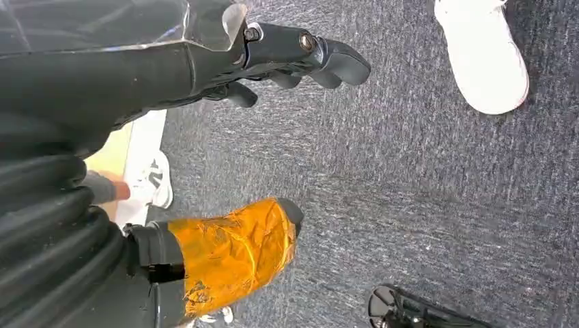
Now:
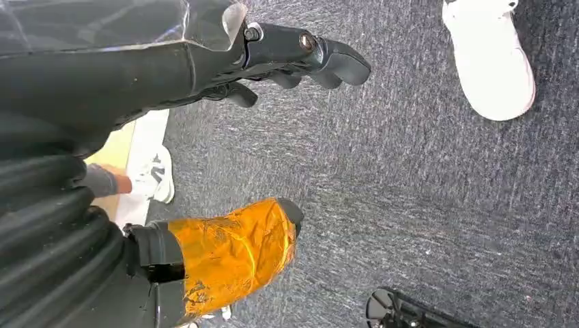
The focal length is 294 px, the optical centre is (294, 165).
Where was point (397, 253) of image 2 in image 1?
[397, 250]
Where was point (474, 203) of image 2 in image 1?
[472, 197]
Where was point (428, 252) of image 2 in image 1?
[428, 248]
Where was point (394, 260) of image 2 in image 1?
[394, 257]
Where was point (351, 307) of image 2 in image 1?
[353, 306]
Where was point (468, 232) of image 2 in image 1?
[467, 226]
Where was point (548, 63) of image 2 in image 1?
[541, 56]
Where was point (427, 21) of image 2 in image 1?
[420, 18]
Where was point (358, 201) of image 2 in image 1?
[357, 200]
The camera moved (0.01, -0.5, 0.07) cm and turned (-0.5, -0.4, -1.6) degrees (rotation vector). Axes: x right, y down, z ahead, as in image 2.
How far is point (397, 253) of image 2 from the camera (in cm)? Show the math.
Match in image 1: (397, 250)
Lens distortion: small
Corrected for the turn = (397, 250) rotated by (0.5, 0.4, 1.6) degrees = (397, 250)
Disparity in y = 250 - 253 = -3 px, too small to triangulate
Depth ≈ 47.7 cm
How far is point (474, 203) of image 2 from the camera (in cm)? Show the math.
Match in image 1: (472, 197)
Lens distortion: small
Corrected for the turn = (472, 197) rotated by (0.5, 0.4, 1.6) degrees = (474, 200)
Disparity in y = 200 - 203 = -3 px, too small to triangulate
Depth ≈ 40.9 cm
